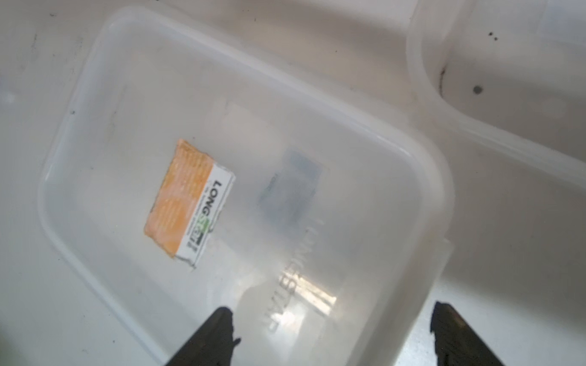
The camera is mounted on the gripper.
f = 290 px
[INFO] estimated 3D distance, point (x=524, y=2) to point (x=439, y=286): 15.3 centimetres
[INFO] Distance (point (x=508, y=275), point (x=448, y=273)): 2.9 centimetres
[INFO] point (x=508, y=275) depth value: 13.7 centimetres
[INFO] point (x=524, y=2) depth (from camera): 13.6 centimetres
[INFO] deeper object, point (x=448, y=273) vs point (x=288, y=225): Point (x=288, y=225)
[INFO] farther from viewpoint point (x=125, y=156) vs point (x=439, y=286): Point (x=125, y=156)
